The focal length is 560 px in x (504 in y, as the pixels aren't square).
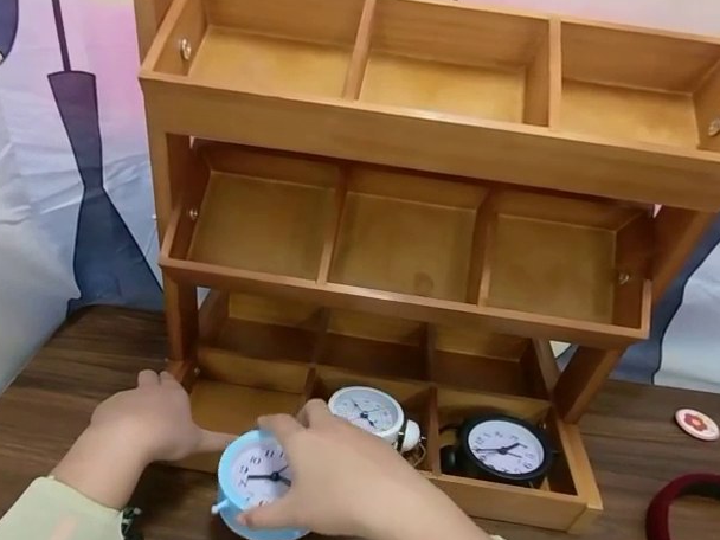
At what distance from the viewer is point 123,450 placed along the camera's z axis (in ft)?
1.16

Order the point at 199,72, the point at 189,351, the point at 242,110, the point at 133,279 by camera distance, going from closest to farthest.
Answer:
the point at 242,110 < the point at 199,72 < the point at 189,351 < the point at 133,279

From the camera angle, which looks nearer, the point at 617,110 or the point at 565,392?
the point at 617,110

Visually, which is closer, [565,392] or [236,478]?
[236,478]

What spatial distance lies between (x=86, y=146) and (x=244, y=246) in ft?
0.62

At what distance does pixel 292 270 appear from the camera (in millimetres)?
489

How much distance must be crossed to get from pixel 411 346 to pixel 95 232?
0.41 metres

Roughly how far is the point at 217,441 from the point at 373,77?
1.119 feet

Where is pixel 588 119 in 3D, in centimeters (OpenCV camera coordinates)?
(17.3, -12.5, 45.3)

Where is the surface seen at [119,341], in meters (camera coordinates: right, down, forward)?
(-0.285, 0.093, 0.637)

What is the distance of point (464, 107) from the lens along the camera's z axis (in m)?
0.44

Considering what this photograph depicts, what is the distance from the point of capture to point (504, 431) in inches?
21.81

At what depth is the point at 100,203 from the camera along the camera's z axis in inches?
22.08

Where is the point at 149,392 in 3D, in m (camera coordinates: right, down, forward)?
(-0.177, 0.114, 0.447)

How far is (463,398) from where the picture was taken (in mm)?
606

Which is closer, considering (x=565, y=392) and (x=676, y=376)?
(x=565, y=392)

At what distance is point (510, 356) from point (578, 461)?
203 mm

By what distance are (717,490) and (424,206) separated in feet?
1.36

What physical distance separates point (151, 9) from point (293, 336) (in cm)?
44.1

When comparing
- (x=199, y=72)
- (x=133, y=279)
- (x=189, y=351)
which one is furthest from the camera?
(x=133, y=279)

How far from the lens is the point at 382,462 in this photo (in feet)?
1.09

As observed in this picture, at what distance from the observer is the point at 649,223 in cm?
49.2

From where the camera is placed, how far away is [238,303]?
28.43 inches
